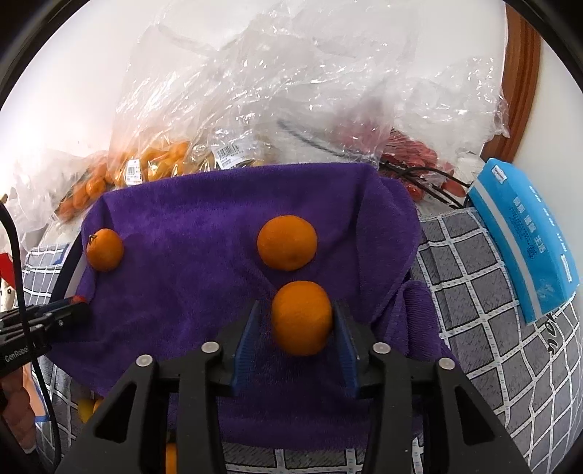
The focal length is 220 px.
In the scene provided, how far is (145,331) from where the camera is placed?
0.448ft

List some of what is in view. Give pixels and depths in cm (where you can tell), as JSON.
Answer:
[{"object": "stemmed orange", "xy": [105, 249], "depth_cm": 15.4}, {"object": "blue packet", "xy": [525, 240]}]

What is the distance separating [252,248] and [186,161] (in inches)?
5.81

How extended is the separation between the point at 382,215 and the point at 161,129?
0.944ft

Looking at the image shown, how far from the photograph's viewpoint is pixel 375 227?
16.1cm

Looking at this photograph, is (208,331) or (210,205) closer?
(208,331)

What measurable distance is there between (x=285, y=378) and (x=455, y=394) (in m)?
0.10

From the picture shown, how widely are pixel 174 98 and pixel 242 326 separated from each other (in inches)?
11.33

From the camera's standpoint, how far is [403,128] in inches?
9.53

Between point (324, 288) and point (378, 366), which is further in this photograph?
point (324, 288)

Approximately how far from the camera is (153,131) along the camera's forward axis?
0.751ft

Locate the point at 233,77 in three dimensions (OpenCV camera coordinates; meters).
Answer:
(-0.068, -0.184, 0.183)

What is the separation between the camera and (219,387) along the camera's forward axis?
0.201 feet

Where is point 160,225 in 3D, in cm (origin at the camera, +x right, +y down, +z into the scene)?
(-13.9, -2.3, 19.9)

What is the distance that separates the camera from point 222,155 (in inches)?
8.66

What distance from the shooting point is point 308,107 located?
0.17 metres

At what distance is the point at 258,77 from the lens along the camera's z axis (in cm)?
16.8

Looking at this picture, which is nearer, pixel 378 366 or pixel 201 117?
pixel 378 366
